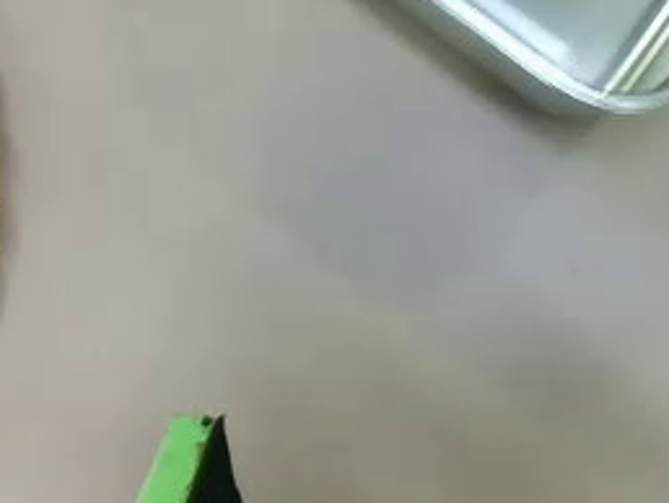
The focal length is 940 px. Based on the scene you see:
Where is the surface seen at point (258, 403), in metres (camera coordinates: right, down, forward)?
(-0.021, 0.041, 0.252)

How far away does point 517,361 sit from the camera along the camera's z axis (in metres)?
0.25

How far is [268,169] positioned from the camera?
0.25 m

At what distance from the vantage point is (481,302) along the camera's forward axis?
0.25 m

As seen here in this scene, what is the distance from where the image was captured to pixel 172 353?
0.25 meters

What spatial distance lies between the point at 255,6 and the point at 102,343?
0.335 ft

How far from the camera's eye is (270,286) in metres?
0.25

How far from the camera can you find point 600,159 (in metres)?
0.26

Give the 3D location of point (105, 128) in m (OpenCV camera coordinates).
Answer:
(-0.064, -0.033, 0.254)

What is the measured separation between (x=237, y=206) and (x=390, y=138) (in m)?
0.05

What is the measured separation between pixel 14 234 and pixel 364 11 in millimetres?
116

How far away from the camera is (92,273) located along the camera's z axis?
253 millimetres

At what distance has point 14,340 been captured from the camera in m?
0.25

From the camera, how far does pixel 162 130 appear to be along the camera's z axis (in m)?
0.25

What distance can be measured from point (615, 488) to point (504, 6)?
0.14 metres

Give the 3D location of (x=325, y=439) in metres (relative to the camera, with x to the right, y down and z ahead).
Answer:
(-0.003, 0.051, 0.252)

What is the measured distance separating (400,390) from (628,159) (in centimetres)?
9.1

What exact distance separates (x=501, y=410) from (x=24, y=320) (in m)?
0.13
